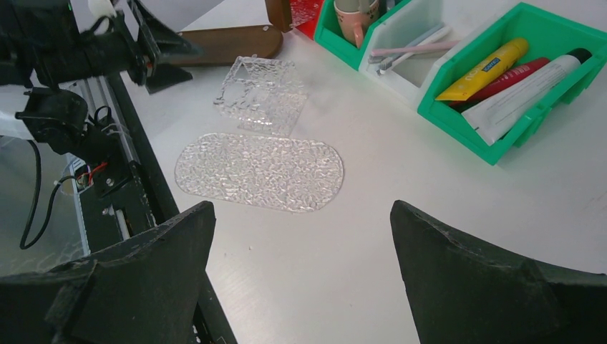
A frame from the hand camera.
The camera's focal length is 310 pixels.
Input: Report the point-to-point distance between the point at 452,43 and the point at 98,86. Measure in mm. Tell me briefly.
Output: ~760 mm
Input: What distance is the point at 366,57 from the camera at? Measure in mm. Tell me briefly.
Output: 463 mm, roughly.
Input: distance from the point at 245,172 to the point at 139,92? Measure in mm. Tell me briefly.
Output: roughly 372 mm
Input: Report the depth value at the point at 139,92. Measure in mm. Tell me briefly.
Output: Approximately 673 mm.
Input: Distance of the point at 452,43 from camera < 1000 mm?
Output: yep
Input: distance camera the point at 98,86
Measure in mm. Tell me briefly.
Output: Estimated at 725 mm.
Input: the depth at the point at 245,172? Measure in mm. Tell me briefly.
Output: Looks like 488 mm.
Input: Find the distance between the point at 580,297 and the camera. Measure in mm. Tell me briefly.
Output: 48 mm from the camera.
